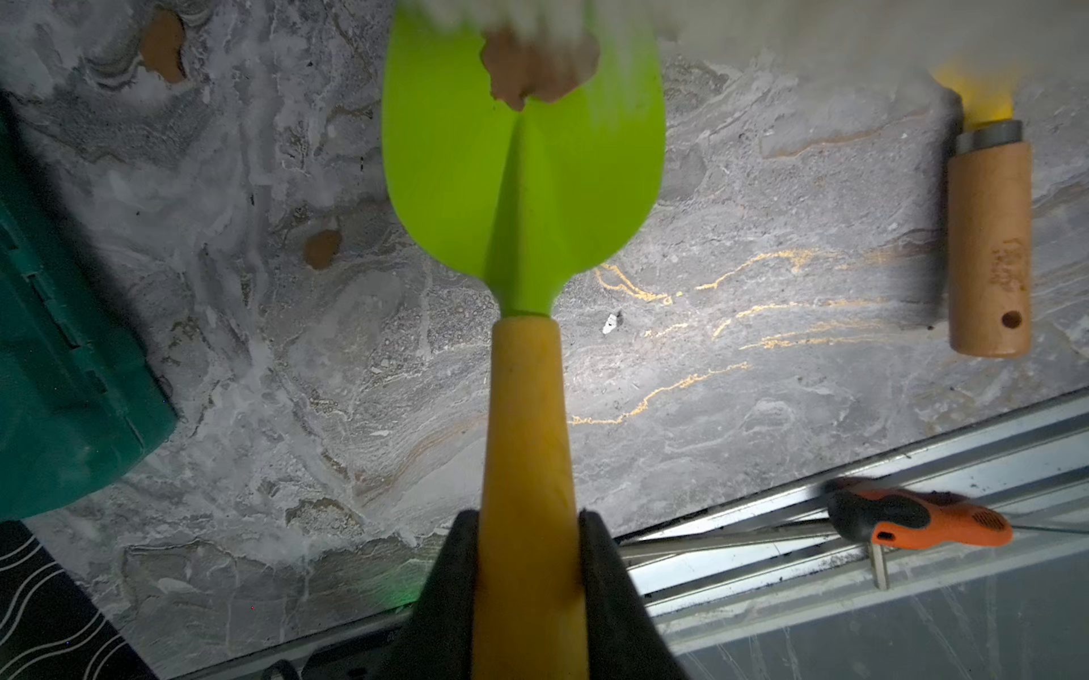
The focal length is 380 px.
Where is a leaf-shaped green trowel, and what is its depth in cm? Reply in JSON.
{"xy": [523, 194], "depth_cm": 9.6}
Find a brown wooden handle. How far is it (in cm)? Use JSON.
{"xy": [977, 175], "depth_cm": 15.5}
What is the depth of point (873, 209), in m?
0.177
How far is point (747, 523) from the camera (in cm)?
22.6
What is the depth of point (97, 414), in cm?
19.5
